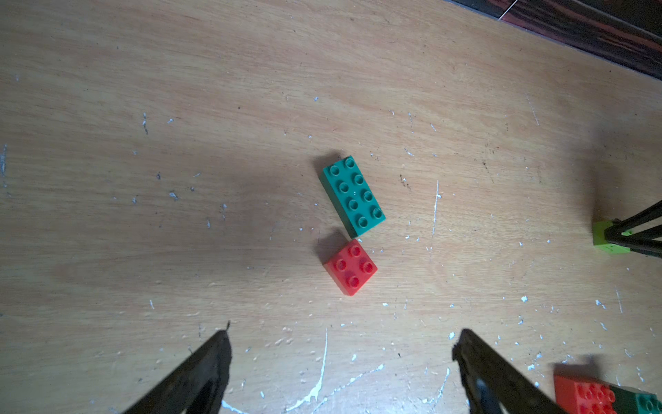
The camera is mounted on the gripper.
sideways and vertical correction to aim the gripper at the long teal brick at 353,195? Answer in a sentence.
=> The horizontal and vertical correction to target the long teal brick at 353,195 is 15 mm right and 4 mm up.
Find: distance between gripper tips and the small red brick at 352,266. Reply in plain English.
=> Straight-line range from the fingertips to the small red brick at 352,266: 99 mm.
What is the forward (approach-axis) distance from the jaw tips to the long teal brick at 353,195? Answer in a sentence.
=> To be level with the long teal brick at 353,195, the gripper must still advance 129 mm.
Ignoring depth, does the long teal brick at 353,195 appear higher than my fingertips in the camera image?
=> Yes.
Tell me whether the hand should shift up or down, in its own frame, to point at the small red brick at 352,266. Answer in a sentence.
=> In the end effector's frame, pointing straight at the small red brick at 352,266 requires the gripper to move down.
